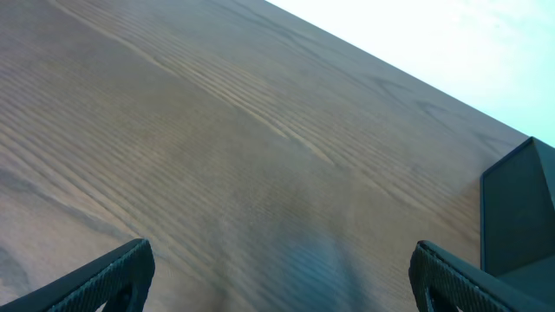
Compute the norm of the vector from point column 505, row 123 to point column 457, row 243. Give it in centimetres. Answer in JSON.
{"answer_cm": 38.8}
From this vantage point, how far off is point column 286, row 17 in centimetres? Answer in JSON.
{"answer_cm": 56.8}
Estimate depth: point column 505, row 123. Give it in centimetres. Answer in JSON.
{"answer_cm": 55.0}
